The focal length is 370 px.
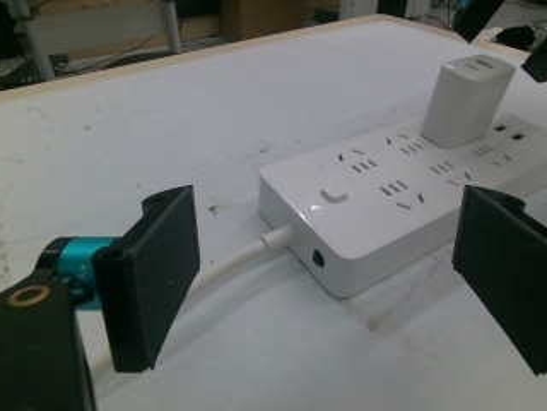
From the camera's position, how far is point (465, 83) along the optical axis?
0.711ft

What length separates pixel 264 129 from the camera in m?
0.318

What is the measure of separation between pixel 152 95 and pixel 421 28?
0.454 metres

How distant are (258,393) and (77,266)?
10.2 centimetres

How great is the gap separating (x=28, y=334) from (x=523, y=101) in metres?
0.457

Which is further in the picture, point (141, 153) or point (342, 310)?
point (141, 153)

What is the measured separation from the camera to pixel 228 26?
2462 mm

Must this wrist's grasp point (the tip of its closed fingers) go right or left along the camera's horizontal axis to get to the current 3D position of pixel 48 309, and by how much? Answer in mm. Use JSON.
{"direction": "left", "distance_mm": 52}

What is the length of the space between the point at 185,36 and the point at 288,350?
2.613 metres

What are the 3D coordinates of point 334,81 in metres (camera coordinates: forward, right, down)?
(0.403, 0.067, -0.136)

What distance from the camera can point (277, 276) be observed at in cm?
19.6

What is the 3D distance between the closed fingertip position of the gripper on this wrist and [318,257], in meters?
0.078

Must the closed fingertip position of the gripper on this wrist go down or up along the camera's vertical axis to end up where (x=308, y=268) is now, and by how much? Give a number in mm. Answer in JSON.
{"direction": "down", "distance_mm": 26}

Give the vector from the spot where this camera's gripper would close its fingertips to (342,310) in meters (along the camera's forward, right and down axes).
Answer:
(0.068, 0.018, 0.044)

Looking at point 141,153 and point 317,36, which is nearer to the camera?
point 141,153

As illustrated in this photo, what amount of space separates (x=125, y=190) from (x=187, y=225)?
6.75 inches

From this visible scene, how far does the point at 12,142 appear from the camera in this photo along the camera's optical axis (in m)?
0.296

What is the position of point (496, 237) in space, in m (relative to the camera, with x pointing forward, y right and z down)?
(0.084, 0.053, 0.007)

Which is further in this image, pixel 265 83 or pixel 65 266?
pixel 265 83

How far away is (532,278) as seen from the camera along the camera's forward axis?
7.2cm

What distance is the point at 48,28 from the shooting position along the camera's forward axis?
150.1 cm

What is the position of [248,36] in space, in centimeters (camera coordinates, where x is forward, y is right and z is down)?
(239.7, -15.7, -108.5)

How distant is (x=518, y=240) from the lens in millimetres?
77

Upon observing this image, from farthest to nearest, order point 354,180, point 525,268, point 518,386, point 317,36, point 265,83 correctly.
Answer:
point 317,36 → point 265,83 → point 354,180 → point 518,386 → point 525,268

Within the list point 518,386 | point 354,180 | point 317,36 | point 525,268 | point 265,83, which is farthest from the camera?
point 317,36

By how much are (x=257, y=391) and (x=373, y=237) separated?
0.281 ft

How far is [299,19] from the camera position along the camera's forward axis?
255.1 cm
